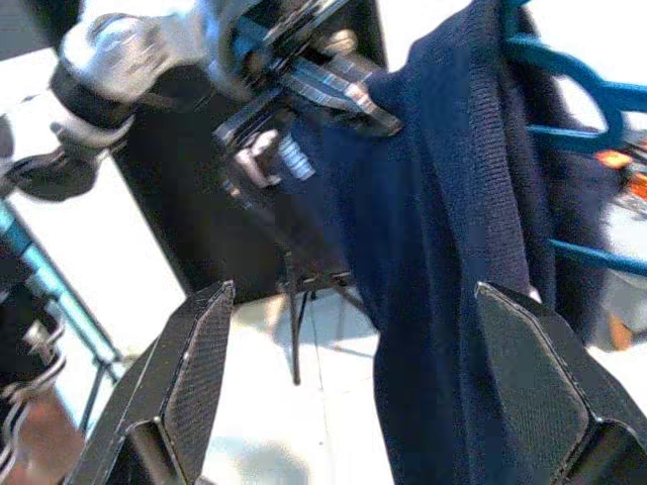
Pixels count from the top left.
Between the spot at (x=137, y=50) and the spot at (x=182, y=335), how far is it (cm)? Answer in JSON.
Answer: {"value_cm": 24.9}
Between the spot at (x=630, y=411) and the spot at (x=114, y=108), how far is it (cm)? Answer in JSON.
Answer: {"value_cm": 32.9}
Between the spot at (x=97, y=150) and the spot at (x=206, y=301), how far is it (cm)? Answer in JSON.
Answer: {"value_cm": 27.3}
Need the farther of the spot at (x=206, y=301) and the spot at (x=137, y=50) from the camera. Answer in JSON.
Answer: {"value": "spot at (x=137, y=50)"}
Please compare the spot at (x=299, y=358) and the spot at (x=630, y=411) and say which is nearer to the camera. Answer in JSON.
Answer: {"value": "spot at (x=630, y=411)"}
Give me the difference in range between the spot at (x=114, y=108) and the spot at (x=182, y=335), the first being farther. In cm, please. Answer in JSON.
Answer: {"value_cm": 21.4}
